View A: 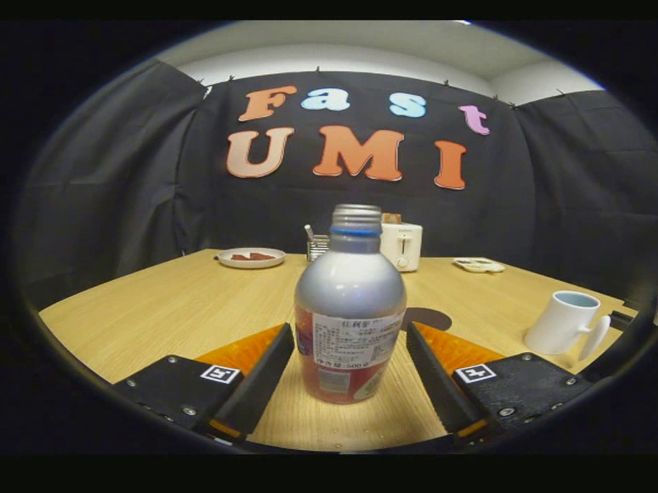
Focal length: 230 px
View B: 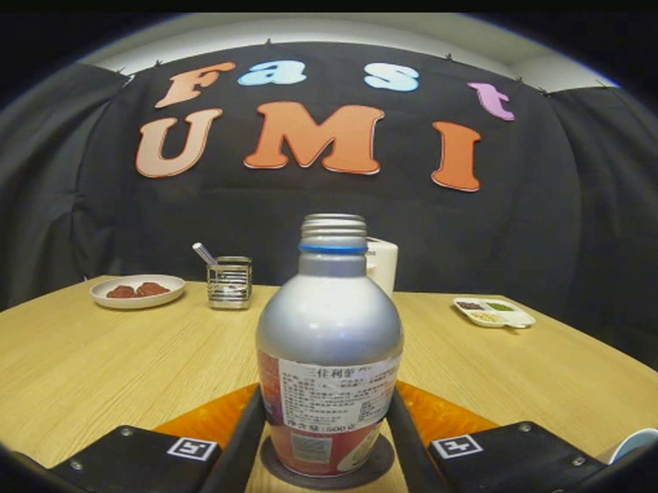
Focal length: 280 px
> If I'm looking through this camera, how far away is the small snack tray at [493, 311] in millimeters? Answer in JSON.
{"result_mm": 528}
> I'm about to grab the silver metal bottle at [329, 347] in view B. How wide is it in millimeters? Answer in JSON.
{"result_mm": 59}
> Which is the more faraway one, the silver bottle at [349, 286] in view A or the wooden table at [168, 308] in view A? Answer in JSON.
{"result": "wooden table"}
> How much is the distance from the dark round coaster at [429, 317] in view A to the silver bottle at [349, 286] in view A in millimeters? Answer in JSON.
{"result_mm": 288}
